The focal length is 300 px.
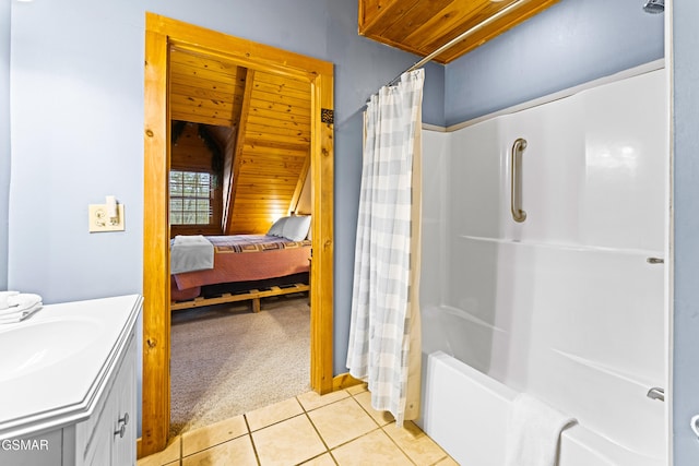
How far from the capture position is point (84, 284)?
128 cm

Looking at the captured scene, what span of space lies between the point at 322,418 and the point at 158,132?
1661 millimetres

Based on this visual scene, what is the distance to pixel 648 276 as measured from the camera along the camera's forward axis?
4.19ft

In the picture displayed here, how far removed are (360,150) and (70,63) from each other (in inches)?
55.9

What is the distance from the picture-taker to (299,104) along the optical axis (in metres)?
3.93

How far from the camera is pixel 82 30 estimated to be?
127 cm

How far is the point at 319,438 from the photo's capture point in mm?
1493

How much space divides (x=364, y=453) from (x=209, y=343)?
175 cm

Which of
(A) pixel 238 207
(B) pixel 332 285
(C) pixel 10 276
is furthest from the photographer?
(A) pixel 238 207

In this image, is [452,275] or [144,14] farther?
[452,275]

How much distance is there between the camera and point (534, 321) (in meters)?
1.65

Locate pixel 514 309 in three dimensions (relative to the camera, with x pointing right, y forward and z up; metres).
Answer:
(0.96, 1.75, -0.44)

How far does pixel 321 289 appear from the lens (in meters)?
1.83

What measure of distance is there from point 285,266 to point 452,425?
256cm

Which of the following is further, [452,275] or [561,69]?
[452,275]

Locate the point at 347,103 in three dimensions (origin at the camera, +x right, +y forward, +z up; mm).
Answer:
(-10, 1899, 818)

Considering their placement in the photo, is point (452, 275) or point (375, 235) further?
point (452, 275)

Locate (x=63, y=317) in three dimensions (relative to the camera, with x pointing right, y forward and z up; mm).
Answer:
(-954, 1009, -281)

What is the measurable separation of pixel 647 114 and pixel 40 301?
255cm

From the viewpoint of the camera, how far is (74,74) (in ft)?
4.11

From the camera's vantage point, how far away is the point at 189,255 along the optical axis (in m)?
2.97

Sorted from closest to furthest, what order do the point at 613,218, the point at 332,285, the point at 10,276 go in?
the point at 10,276, the point at 613,218, the point at 332,285

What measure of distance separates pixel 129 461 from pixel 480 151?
2.33 m
